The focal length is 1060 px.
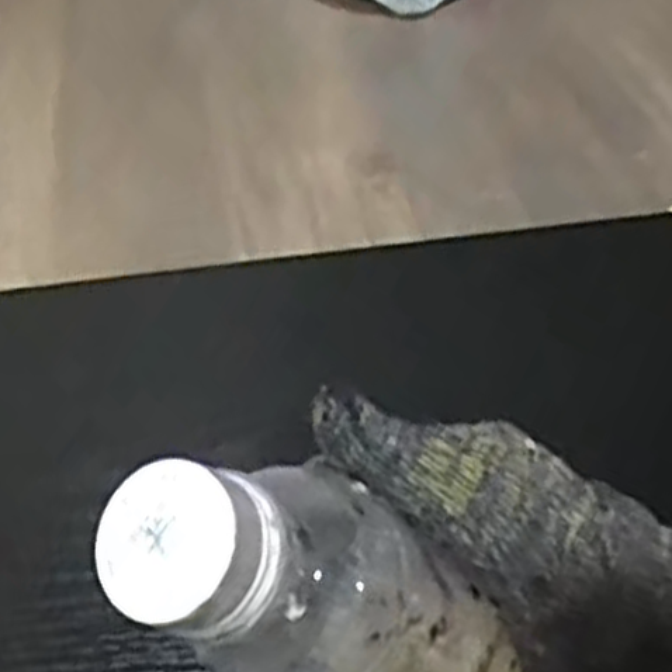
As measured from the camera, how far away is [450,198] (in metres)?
0.633

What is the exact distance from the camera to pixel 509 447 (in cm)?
27.4

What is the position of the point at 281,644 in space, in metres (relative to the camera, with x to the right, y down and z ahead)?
(-0.010, 0.059, 0.204)

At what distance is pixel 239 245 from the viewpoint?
2.030ft

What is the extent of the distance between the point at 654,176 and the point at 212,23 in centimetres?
36.7

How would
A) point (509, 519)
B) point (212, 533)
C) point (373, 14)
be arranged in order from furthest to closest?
point (373, 14), point (509, 519), point (212, 533)

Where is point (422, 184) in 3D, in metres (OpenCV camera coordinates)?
(0.052, -0.090, 0.641)

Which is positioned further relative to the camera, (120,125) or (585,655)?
(120,125)

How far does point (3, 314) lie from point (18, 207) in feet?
0.793

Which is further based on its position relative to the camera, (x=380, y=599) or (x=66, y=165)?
(x=66, y=165)

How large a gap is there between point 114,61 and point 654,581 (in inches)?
25.73

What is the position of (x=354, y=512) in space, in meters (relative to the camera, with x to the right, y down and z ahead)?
(0.004, 0.036, 0.216)

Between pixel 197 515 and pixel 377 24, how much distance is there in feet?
2.174

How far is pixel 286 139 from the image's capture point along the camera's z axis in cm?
67.6

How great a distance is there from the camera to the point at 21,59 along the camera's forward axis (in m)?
0.805

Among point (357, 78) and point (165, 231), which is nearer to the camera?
point (165, 231)

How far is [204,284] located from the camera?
0.466 meters

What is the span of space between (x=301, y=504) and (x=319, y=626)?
0.024 metres

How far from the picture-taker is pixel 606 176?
652 mm

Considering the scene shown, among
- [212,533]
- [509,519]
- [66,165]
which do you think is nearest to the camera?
[212,533]

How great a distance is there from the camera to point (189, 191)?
66.7 centimetres

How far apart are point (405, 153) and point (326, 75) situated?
104mm

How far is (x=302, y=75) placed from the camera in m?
0.726
